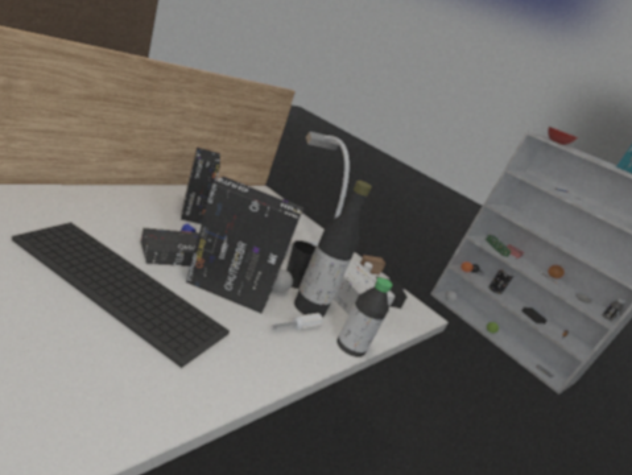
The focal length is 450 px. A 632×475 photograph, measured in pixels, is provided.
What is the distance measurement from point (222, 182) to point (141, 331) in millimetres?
305

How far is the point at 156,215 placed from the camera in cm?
110.1

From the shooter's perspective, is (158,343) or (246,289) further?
(246,289)

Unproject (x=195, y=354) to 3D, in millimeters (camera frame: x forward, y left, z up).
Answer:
(714, 197, -192)

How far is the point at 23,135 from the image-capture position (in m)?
0.961

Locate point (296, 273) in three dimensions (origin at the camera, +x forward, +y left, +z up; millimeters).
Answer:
(1013, 46, -83)

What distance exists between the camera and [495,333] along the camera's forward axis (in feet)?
8.350

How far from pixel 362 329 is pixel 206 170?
53.6cm

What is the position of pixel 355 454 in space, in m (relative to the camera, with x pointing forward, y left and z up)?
(1.456, -0.128, -0.713)

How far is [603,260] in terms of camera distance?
2.300 metres

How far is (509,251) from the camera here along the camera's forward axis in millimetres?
2483

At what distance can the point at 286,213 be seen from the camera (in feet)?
2.668

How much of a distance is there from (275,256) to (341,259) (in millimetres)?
137

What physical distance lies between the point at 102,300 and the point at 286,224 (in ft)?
1.144

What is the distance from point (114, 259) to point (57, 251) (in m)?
0.101

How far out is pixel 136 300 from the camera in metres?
0.769

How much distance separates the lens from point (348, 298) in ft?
3.337

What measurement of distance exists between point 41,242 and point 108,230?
0.162 meters

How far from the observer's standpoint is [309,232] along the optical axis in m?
1.349
